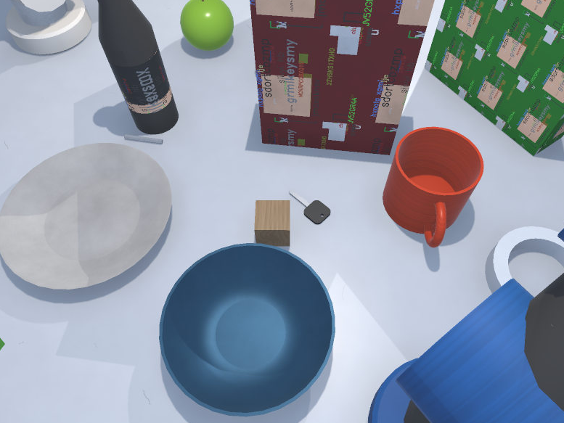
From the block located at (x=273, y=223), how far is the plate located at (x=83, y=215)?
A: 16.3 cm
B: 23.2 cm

B: 23.2 cm

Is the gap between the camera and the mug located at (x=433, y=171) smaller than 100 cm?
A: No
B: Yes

B: Yes

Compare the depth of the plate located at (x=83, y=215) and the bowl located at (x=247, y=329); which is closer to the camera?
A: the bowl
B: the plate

A: the bowl

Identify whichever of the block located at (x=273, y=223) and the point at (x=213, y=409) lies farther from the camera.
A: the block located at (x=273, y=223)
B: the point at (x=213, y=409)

A: the block located at (x=273, y=223)

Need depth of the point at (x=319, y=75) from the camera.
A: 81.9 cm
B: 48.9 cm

B: 48.9 cm

